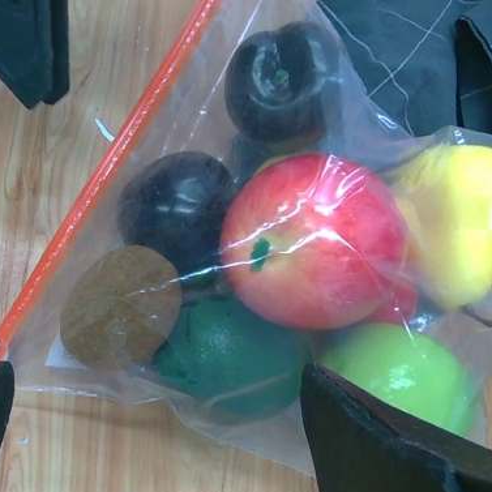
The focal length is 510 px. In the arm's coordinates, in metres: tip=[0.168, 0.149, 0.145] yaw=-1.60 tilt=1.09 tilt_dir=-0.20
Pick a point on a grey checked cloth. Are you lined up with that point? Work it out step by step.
Grey checked cloth: pixel (488, 65)
Where the gripper would land if lowered straight down: (85, 392)
Offset right in the image ~ 0.265 m
Offset up in the image ~ 0.229 m
Image right, in the arm's axes = (cos(yaw), sin(yaw)) = (cos(-1.60), sin(-1.60)) = (-0.029, -1.000)
Image up, in the arm's axes = (-sin(yaw), cos(yaw)) = (1.000, -0.029)
Move = offset right * image right + offset up * image up = 0.265 * (-0.029, -1.000) + 0.229 * (1.000, -0.029) = (0.221, -0.272) m
New position = tip + move = (0.168, 0.149) + (0.221, -0.272) = (0.389, -0.123) m
Distance to move = sqrt(0.221**2 + (-0.272)**2) = 0.350 m
Lined up (within 0.02 m)? 0.350 >= 0.02, so no
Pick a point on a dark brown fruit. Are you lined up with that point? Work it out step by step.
Dark brown fruit: pixel (120, 312)
Where the gripper would land if lowered straight down: (85, 392)
Offset right in the image ~ 0.006 m
Offset up in the image ~ 0.033 m
Image right, in the arm's axes = (cos(yaw), sin(yaw)) = (cos(-1.60), sin(-1.60)) = (-0.029, -1.000)
Image up, in the arm's axes = (-sin(yaw), cos(yaw)) = (1.000, -0.029)
Move = offset right * image right + offset up * image up = 0.006 * (-0.029, -1.000) + 0.033 * (1.000, -0.029) = (0.033, -0.007) m
New position = tip + move = (0.168, 0.149) + (0.033, -0.007) = (0.201, 0.142) m
Distance to move = sqrt(0.033**2 + (-0.007)**2) = 0.034 m
Lined up (within 0.02 m)? 0.034 >= 0.02, so no
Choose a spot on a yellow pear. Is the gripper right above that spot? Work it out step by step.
Yellow pear: pixel (465, 196)
Where the gripper would land if lowered straight down: (85, 392)
Offset right in the image ~ 0.173 m
Offset up in the image ~ 0.097 m
Image right, in the arm's axes = (cos(yaw), sin(yaw)) = (cos(-1.60), sin(-1.60)) = (-0.029, -1.000)
Image up, in the arm's axes = (-sin(yaw), cos(yaw)) = (1.000, -0.029)
Move = offset right * image right + offset up * image up = 0.173 * (-0.029, -1.000) + 0.097 * (1.000, -0.029) = (0.092, -0.176) m
New position = tip + move = (0.168, 0.149) + (0.092, -0.176) = (0.260, -0.027) m
Distance to move = sqrt(0.092**2 + (-0.176)**2) = 0.199 m
Lined up (within 0.02 m)? 0.199 >= 0.02, so no
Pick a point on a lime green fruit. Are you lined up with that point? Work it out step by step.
Lime green fruit: pixel (398, 364)
Where the gripper would land if lowered straight down: (85, 392)
Offset right in the image ~ 0.129 m
Offset up in the image ~ 0.011 m
Image right, in the arm's axes = (cos(yaw), sin(yaw)) = (cos(-1.60), sin(-1.60)) = (-0.029, -1.000)
Image up, in the arm's axes = (-sin(yaw), cos(yaw)) = (1.000, -0.029)
Move = offset right * image right + offset up * image up = 0.129 * (-0.029, -1.000) + 0.011 * (1.000, -0.029) = (0.007, -0.129) m
New position = tip + move = (0.168, 0.149) + (0.007, -0.129) = (0.175, 0.020) m
Distance to move = sqrt(0.007**2 + (-0.129)**2) = 0.129 m
Lined up (within 0.02 m)? 0.129 >= 0.02, so no
